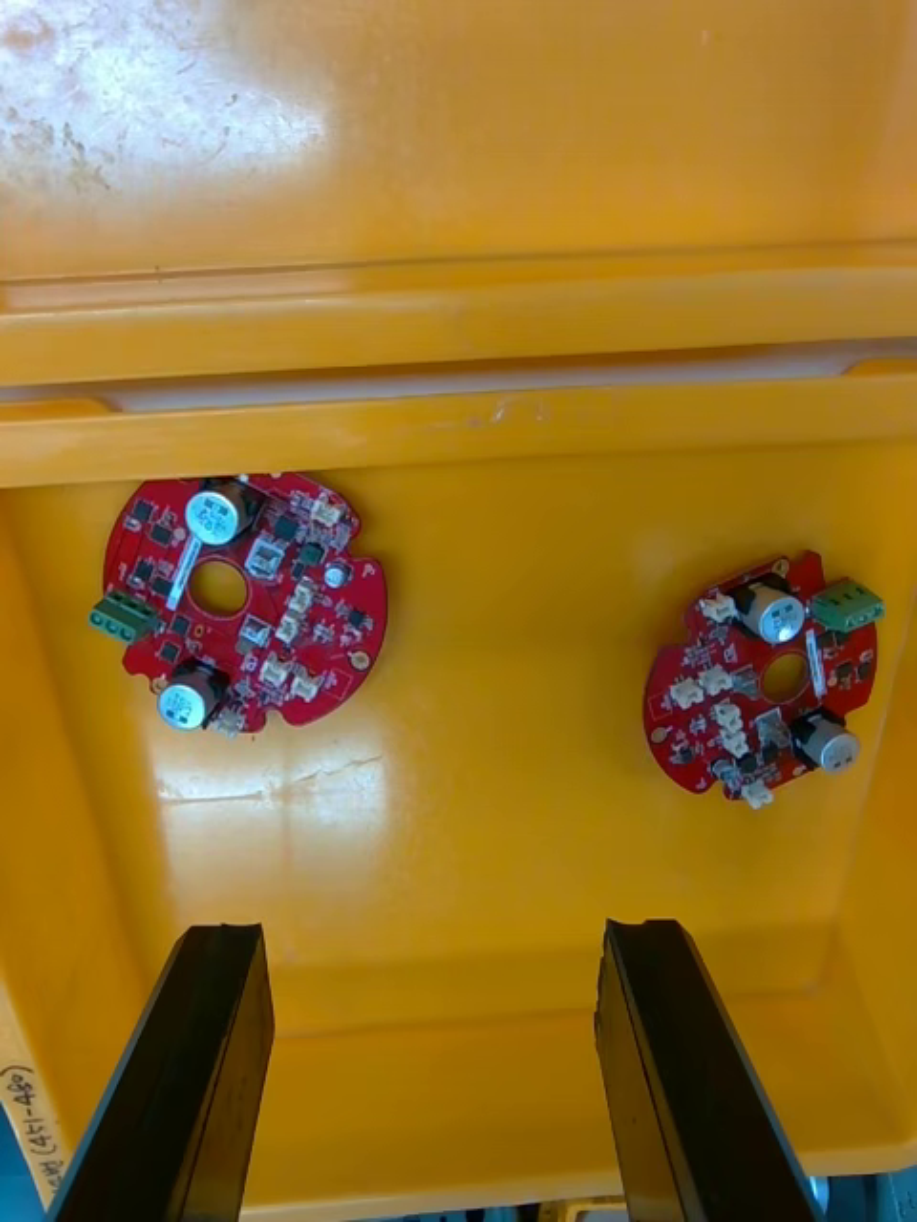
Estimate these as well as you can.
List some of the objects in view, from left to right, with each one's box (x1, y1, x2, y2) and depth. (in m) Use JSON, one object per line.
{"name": "yellow plastic bin", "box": [0, 0, 917, 1222], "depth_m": 0.299}
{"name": "red circuit board", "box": [103, 474, 388, 735], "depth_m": 0.229}
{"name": "red circuit board", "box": [644, 552, 877, 800], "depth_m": 0.267}

